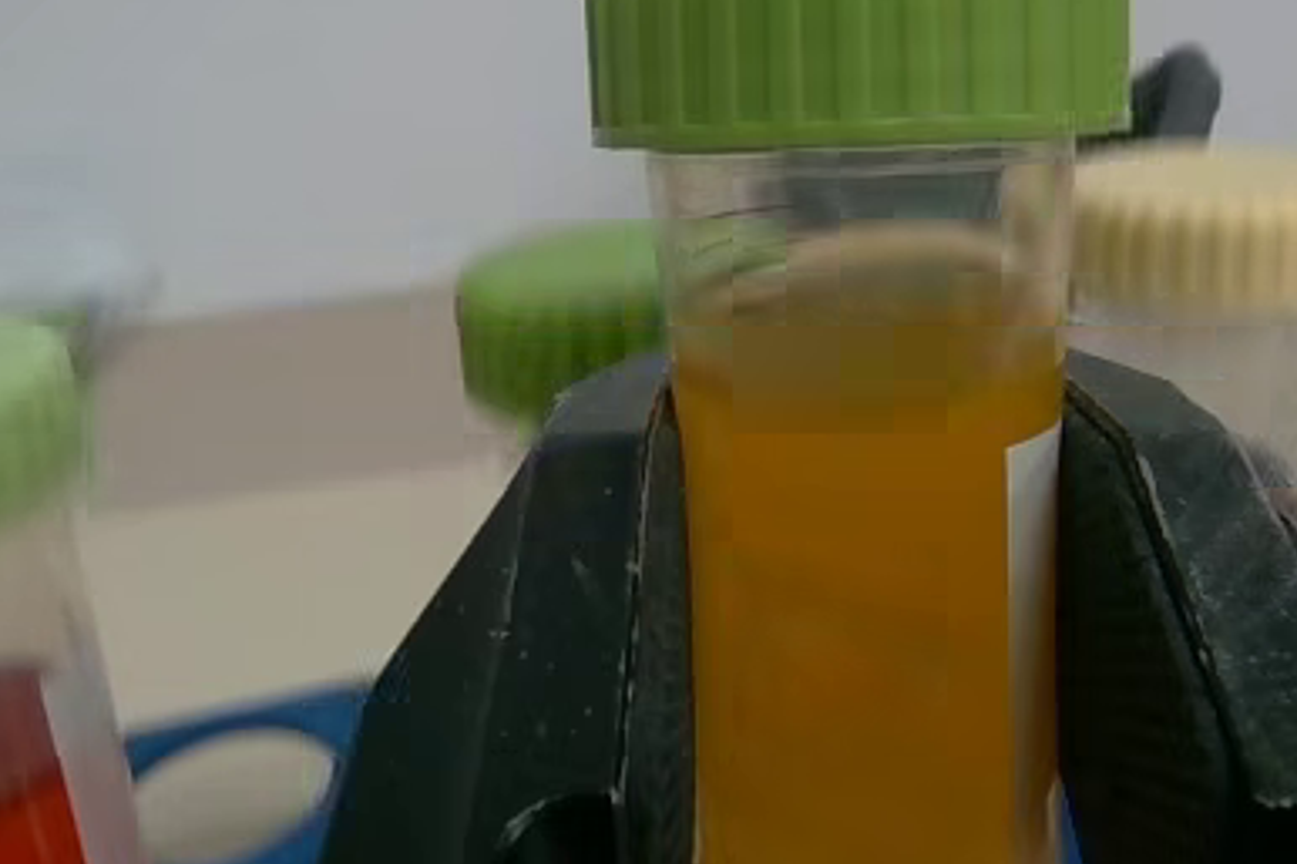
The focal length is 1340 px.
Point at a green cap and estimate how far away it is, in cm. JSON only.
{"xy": [834, 35], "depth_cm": 7.2}
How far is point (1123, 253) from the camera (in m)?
0.149
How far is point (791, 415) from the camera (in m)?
0.078
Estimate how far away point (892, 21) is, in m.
0.071
